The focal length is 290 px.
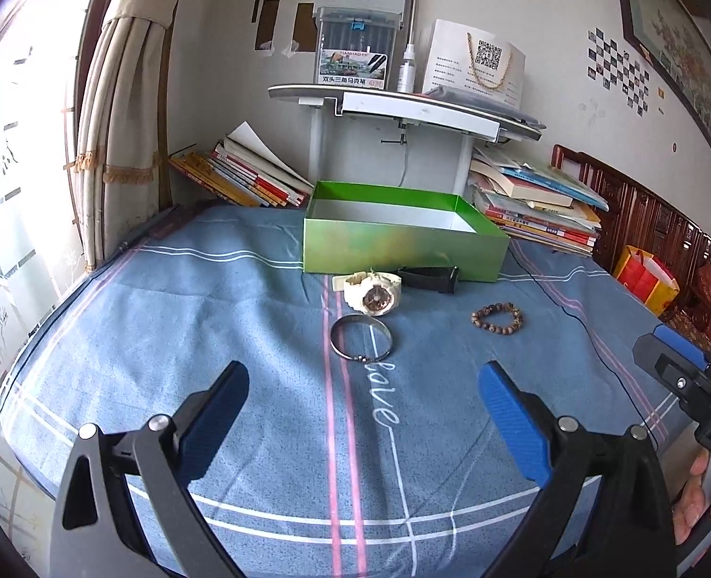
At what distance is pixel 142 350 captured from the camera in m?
0.220

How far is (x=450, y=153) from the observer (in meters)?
0.640

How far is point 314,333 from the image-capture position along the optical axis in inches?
10.74

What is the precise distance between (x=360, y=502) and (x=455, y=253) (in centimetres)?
30.4

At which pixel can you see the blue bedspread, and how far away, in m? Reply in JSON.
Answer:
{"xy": [221, 312], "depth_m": 0.283}

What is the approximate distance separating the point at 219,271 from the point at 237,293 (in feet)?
0.202

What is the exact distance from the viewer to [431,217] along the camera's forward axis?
0.520m

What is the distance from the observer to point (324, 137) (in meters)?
0.615

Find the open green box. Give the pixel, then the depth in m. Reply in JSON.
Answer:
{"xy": [400, 251], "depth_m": 0.350}

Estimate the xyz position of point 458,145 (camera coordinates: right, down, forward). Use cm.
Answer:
(25.3, -35.4, 62.4)

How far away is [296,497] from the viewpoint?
0.471 ft

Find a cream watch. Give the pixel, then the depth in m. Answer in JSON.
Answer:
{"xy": [372, 291], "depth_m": 0.292}

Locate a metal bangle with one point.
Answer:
[361,338]

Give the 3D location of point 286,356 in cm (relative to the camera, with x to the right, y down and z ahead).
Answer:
(-5.9, 5.8, 24.0)

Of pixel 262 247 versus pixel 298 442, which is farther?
pixel 262 247

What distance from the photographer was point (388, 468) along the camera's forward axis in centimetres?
16.7

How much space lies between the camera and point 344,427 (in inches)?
7.56

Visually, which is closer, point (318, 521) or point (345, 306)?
point (318, 521)

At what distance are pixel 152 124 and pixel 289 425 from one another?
19.28 inches

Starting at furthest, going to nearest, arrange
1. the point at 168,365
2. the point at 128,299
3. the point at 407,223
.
1. the point at 407,223
2. the point at 128,299
3. the point at 168,365
